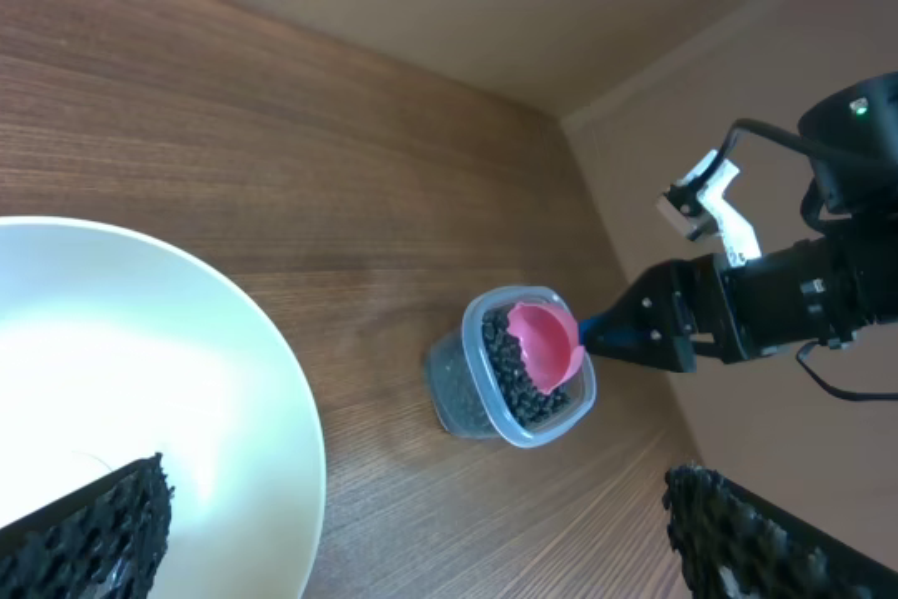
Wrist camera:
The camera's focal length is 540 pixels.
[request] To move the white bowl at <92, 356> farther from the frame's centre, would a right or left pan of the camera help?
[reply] Right.
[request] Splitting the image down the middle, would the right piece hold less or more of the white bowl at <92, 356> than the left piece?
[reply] Less.
